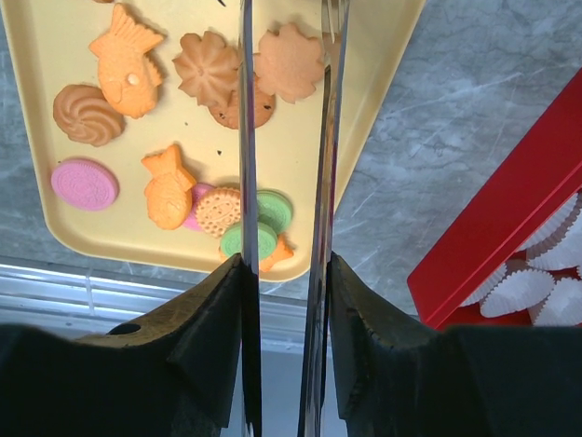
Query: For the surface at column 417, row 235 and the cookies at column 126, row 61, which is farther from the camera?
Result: The surface at column 417, row 235
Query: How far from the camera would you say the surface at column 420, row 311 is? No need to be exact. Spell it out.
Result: Three hundred forty millimetres
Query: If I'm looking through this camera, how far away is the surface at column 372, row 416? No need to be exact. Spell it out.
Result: Sixty-five millimetres
